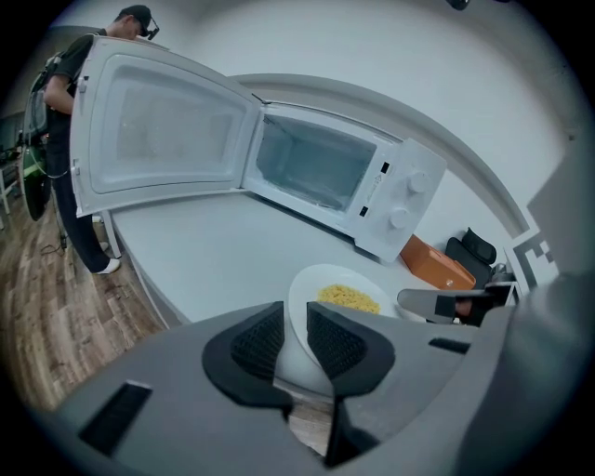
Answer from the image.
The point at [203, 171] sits 25.3 centimeters from the camera.
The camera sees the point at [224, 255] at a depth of 16.5 centimeters.
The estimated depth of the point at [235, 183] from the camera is 34.5 centimeters.
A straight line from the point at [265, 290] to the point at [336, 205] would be 35.3 centimeters long.
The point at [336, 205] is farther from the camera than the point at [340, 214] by 7.9 centimeters.
